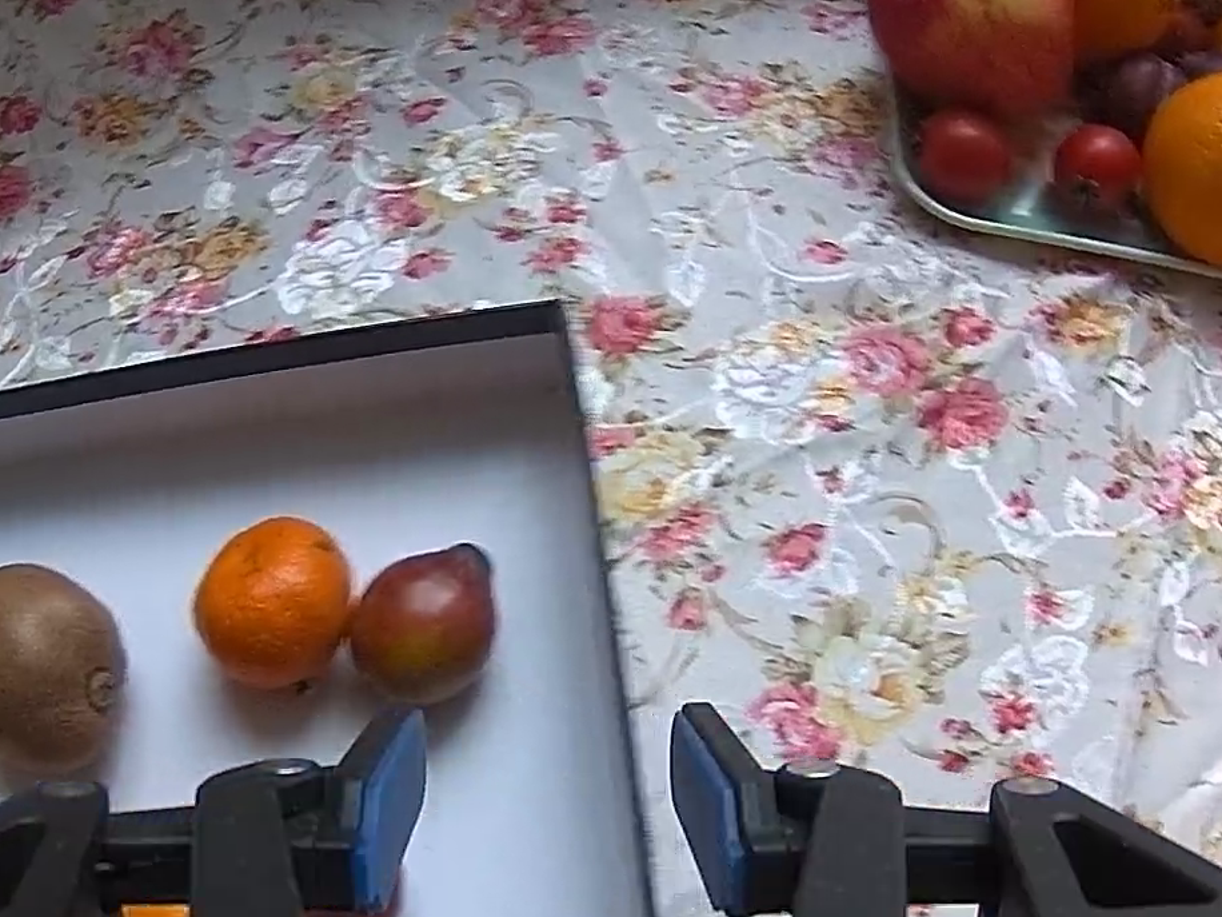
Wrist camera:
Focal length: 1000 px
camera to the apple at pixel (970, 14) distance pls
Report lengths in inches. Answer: 10.7 inches
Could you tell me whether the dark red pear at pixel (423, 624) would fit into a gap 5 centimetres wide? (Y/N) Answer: Y
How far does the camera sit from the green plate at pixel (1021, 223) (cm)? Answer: 30.5 centimetres
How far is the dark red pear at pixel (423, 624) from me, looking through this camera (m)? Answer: 0.230 metres
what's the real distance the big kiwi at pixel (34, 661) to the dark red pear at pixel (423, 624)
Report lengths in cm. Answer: 9.9 centimetres
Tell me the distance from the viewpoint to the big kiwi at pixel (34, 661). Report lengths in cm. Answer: 21.9 centimetres
